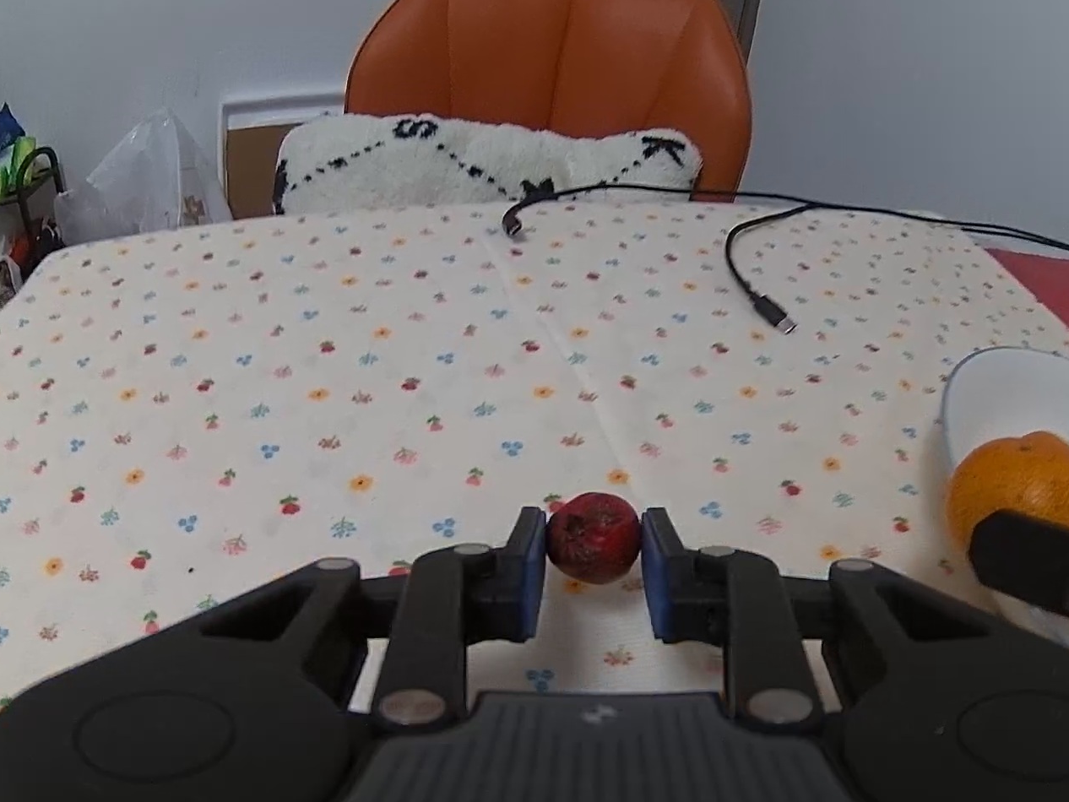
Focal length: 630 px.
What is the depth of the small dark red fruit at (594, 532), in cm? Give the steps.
Physical span ≈ 2.3 cm
Endpoints: (594, 492), (594, 584)
Span in the image = 584 − 492 = 92 px
Distance = focal length × physical span / span in the image = 630 × 2.3 / 92 = 15.8 cm
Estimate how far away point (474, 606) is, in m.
0.098
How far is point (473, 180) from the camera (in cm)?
63.3
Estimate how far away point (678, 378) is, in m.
0.268
